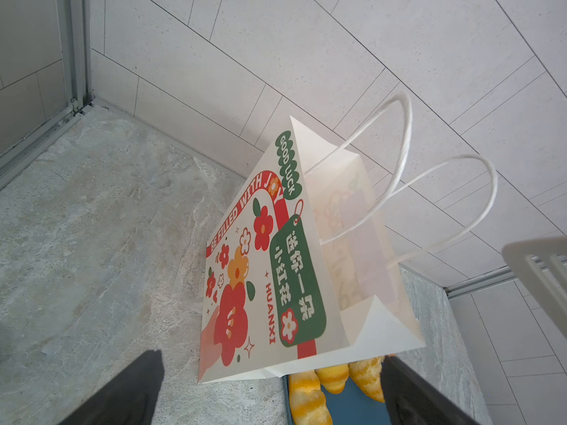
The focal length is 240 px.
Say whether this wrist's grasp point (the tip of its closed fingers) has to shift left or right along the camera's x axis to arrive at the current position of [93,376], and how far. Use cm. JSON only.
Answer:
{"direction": "left", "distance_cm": 21.3}

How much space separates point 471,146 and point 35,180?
76.4 centimetres

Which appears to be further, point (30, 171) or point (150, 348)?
point (30, 171)

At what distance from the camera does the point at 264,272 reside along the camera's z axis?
0.727 ft

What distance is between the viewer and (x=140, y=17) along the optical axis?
1.287 ft

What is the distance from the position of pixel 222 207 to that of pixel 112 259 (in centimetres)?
21.1

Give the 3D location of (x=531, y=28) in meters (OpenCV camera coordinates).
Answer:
(0.357, -0.248, 0.381)

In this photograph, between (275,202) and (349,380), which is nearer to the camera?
(275,202)

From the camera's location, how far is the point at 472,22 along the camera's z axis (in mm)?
380

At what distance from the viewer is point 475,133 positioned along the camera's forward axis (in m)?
0.495

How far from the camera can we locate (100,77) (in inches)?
17.97

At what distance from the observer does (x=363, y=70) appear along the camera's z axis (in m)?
0.429

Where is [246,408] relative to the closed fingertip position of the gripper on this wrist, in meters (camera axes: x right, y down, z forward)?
(-0.047, 0.205, 0.231)

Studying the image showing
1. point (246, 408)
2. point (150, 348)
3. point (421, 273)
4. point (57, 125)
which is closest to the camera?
point (150, 348)

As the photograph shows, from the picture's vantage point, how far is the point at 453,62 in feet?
1.361

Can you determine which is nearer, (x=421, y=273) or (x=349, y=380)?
(x=349, y=380)

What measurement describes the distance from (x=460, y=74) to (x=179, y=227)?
1.760 feet

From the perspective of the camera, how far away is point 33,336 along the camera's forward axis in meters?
0.243

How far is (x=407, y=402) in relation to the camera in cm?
7.5

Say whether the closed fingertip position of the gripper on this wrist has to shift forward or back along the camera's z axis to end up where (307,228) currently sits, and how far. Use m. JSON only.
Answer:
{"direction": "forward", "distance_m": 0.095}

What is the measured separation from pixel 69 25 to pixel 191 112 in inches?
8.08

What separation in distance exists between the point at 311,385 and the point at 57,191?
465 millimetres

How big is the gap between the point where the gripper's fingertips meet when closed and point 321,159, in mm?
221

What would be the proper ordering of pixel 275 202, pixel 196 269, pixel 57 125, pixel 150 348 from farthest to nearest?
pixel 57 125 > pixel 196 269 > pixel 150 348 > pixel 275 202

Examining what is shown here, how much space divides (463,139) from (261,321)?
53.2cm

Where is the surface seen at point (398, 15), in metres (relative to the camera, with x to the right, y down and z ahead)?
(0.168, -0.272, 0.378)

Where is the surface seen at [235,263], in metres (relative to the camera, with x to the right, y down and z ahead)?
(-0.059, 0.059, 0.284)
